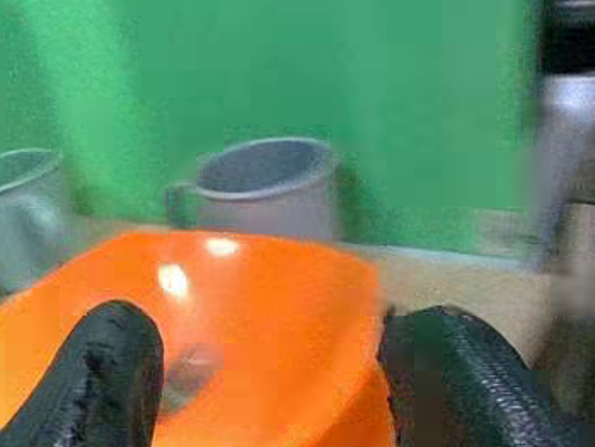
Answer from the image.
The real-world distance between the spot at pixel (355,17) and the spot at pixel (45,31) is approximately 248 millimeters.
Comparing how far the spot at pixel (355,17) and the spot at pixel (45,31) are from the camera, the farther is the spot at pixel (45,31).
The distance of the spot at pixel (51,309) from the spot at pixel (503,87) is about 256 millimeters.
The spot at pixel (421,234) lies at a distance from the spot at pixel (481,198) of about 43 millimeters.
The spot at pixel (503,87) sits 373 millimeters from the camera.
The scene depth at the spot at pixel (481,198) is 409 millimeters.
Looking at the spot at pixel (51,309) and the spot at pixel (421,234), what sits nearer the lens is the spot at pixel (51,309).
